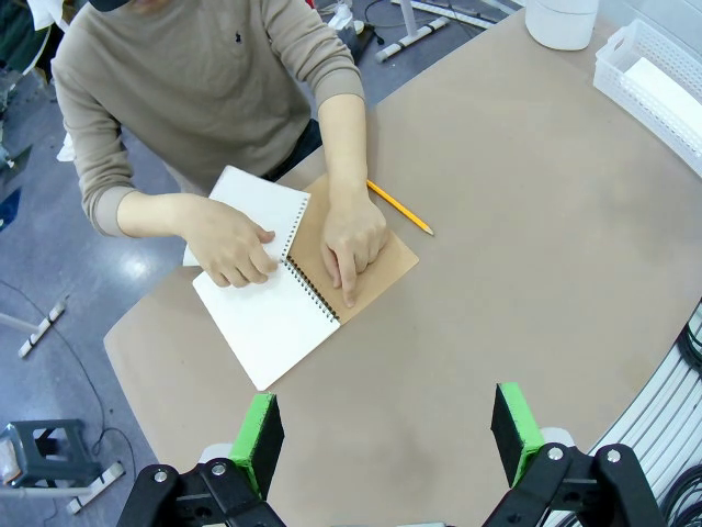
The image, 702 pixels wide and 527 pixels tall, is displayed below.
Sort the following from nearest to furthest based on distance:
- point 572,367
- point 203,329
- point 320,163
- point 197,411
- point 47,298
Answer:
1. point 572,367
2. point 197,411
3. point 203,329
4. point 320,163
5. point 47,298

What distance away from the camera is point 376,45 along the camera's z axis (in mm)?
1914

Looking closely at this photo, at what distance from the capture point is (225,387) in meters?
0.524

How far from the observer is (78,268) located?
5.896ft

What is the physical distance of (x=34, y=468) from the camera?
1.068 metres

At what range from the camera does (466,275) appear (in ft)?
1.662

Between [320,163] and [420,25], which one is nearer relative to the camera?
[320,163]

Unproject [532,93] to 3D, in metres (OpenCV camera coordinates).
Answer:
(0.314, -0.296, 0.582)

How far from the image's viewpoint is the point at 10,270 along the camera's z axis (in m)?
1.957

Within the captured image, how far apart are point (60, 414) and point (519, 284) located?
2084 mm

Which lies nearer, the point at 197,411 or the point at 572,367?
the point at 572,367

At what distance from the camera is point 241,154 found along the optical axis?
733mm

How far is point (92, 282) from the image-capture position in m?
1.739

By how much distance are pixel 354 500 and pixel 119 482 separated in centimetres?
153.2

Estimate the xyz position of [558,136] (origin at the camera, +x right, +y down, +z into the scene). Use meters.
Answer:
(0.333, -0.208, 0.545)

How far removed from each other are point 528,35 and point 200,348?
0.815 meters

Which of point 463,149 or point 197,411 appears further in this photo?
point 463,149

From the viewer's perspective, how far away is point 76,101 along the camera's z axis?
1.587 ft

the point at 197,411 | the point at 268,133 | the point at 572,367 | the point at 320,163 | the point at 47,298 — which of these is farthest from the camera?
the point at 47,298

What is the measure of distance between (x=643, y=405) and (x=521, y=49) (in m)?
0.655

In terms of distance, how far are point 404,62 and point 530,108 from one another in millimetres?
1487

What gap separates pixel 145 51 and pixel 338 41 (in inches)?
12.38

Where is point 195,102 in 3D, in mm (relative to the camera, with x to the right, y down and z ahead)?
(-252, -272, 584)
